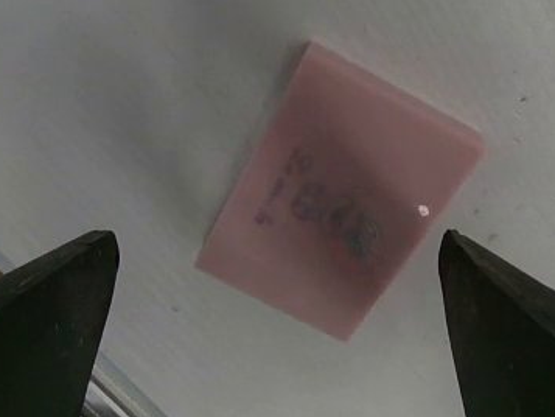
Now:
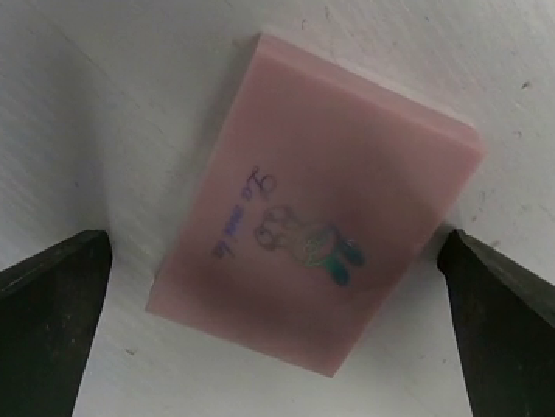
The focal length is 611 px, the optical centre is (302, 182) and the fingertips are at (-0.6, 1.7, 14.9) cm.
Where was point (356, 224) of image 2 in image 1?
[375, 204]
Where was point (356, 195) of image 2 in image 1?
[377, 179]
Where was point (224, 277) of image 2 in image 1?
[262, 242]
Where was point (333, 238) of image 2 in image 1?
[355, 215]
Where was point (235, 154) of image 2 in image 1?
[281, 137]
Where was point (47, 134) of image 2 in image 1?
[132, 113]
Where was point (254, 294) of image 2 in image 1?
[285, 259]
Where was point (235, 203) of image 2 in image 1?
[277, 177]
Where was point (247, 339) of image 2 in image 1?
[276, 301]
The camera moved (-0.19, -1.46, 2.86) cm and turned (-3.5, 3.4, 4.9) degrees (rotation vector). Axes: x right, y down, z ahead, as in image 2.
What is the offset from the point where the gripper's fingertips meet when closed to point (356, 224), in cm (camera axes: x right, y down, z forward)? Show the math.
In image 1: (375, 204)
Lens distortion: small
Corrected for the turn = (375, 204) rotated by (3.5, -3.4, -4.9) degrees = (338, 162)
Shift in y = 162 - 224 = -62 px
Pixels from centre = 162 - 182 = -20 px
Depth = (focal length * move down - pixels from centre * move ahead) / shift = (611 * (-1.46) - (-20) * 2.86) / (-62) = (-892.06 - (-57.2)) / (-62) = -834.86 / (-62) = 13.5 cm
Right of the camera = (x - centre x) * depth / focal length = (356 - 302) * 13.5 / 611 = 1.2 cm
Down from the camera = (y - centre y) * depth / focal length = (224 - 182) * 13.5 / 611 = 0.9 cm
Offset = (right, down, depth) - fingertips = (1.2, 0.9, 13.5) - (-0.6, 1.7, 14.9) = (1.8, -0.8, -1.4) cm
Would closing now pinch that exact spot? maybe
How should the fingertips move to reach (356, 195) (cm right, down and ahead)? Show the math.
In image 1: (377, 179)
Lens distortion: small
Corrected for the turn = (377, 179) rotated by (3.5, -3.4, -4.9) degrees = (338, 137)
Shift in y = 137 - 195 = -58 px
Pixels from centre = 137 - 182 = -45 px
Depth = (focal length * move down - pixels from centre * move ahead) / shift = (611 * (-1.46) - (-45) * 2.86) / (-58) = (-892.06 - (-128.7)) / (-58) = -763.36 / (-58) = 13.2 cm
Right of the camera = (x - centre x) * depth / focal length = (356 - 302) * 13.2 / 611 = 1.2 cm
Down from the camera = (y - centre y) * depth / focal length = (195 - 182) * 13.2 / 611 = 0.3 cm
Offset = (right, down, depth) - fingertips = (1.2, 0.3, 13.2) - (-0.6, 1.7, 14.9) = (1.8, -1.4, -1.7) cm
Would closing now pinch that exact spot? no
